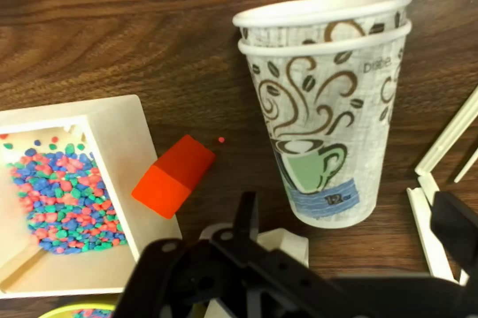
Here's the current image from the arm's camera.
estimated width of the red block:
28 millimetres
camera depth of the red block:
198 millimetres
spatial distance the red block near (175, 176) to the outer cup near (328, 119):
102 millimetres
